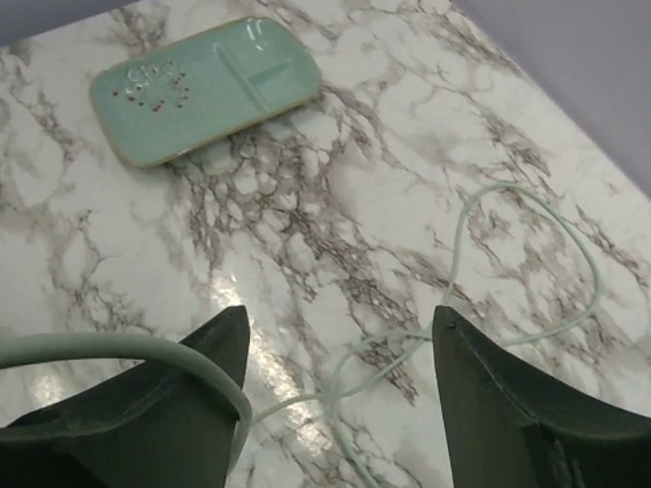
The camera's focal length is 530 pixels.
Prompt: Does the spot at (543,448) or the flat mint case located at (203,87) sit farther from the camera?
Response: The flat mint case located at (203,87).

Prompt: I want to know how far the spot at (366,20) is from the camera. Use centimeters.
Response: Around 62.6cm.

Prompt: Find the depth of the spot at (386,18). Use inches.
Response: Around 24.8in.

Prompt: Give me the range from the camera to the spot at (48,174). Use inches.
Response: Around 20.4in.

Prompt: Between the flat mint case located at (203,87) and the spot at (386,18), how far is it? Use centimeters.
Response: Around 23.9cm.

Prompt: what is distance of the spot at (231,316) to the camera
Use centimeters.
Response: Around 13.8cm.

